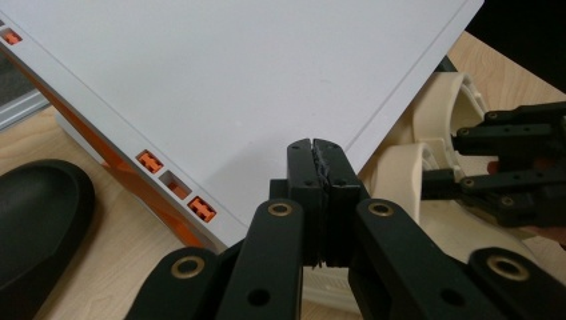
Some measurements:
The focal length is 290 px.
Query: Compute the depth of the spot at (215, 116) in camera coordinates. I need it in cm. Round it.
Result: About 12 cm
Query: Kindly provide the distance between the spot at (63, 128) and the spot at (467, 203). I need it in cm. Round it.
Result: About 35 cm
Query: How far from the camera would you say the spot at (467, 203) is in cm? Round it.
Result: About 17 cm
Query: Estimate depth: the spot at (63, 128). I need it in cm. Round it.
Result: About 28 cm
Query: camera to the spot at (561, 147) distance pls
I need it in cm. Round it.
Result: About 16 cm
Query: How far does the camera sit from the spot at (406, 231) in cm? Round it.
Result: About 6 cm
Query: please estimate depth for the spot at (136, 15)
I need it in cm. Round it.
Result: About 13 cm
